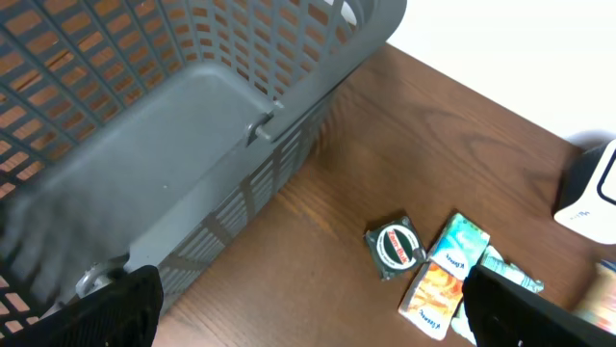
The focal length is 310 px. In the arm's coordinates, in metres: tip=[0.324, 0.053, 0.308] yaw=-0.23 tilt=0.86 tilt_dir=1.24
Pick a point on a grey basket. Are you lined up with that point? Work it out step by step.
Grey basket: at (193, 126)
Spot straight below the gripper: (279, 301)
Offset right in the picture ≈ -0.131 m
Offset up in the picture ≈ 0.225 m
Picture right, in the arm's axes = (cos(yaw), sin(yaw)) = (cos(-0.23), sin(-0.23)) = (0.974, -0.228)
Picture up, in the arm's axes = (-sin(yaw), cos(yaw)) = (0.228, 0.974)
Move = offset right × picture right + offset up × picture up = -0.131 × (0.974, -0.228) + 0.225 × (0.228, 0.974) = (-0.076, 0.249) m
New position = tip + move = (0.324, 0.053) + (-0.076, 0.249) = (0.248, 0.302) m
Distance to move = √((-0.076)² + 0.249²) = 0.260 m
Lined up (within 0.02 m)? 0.260 ≥ 0.02, so no
